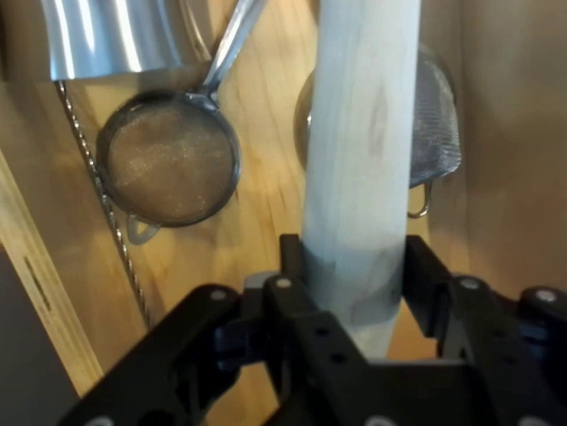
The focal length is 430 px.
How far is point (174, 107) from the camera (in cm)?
22.8
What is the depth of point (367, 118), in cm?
14.0
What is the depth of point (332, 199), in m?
0.15
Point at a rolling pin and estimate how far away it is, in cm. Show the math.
Location: (361, 148)
Edge pixels: (306, 173), (409, 180)
Size in the image = sqrt((409 - 306)^2 + (180 - 173)^2) = 103 px
Real size ≈ 3.6 cm
Distance = focal length * real size / size in the image = 430 * 3.6 / 103 = 15.0 cm
